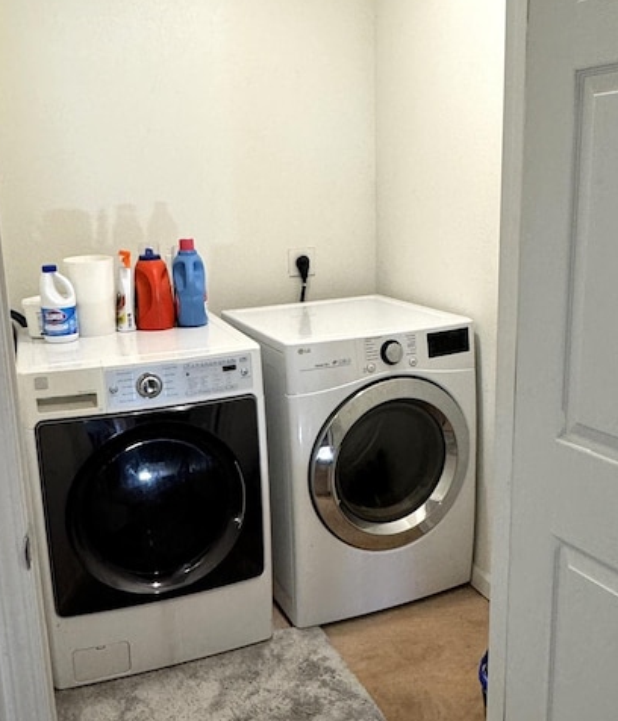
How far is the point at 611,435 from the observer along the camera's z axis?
1297 millimetres

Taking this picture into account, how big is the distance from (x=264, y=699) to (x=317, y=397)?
0.86 metres

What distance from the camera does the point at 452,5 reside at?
261cm

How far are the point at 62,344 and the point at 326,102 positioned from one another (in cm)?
134

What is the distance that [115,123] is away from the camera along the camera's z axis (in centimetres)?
281

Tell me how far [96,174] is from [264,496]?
122 centimetres

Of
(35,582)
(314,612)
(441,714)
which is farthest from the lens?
(314,612)

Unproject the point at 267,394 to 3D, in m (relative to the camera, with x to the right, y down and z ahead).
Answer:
(-0.13, 0.11, 2.55)

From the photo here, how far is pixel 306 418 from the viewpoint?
95.6 inches

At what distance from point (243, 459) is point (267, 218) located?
105 centimetres

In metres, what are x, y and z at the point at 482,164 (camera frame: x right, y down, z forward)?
(0.51, -0.57, 2.53)

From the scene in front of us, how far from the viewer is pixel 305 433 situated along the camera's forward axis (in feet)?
7.99

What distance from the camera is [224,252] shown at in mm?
3028

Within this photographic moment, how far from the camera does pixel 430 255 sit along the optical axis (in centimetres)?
287

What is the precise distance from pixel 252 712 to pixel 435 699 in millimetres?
502

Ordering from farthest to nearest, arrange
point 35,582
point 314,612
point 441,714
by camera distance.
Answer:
1. point 314,612
2. point 441,714
3. point 35,582

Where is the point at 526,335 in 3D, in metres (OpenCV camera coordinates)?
(0.38, -0.04, 1.47)

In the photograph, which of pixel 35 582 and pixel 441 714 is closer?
pixel 35 582

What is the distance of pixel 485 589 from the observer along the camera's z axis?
2.77 m

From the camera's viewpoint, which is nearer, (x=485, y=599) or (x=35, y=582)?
(x=35, y=582)

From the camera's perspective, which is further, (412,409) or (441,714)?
(412,409)

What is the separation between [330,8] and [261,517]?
5.88 feet

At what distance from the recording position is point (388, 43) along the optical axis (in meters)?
3.01
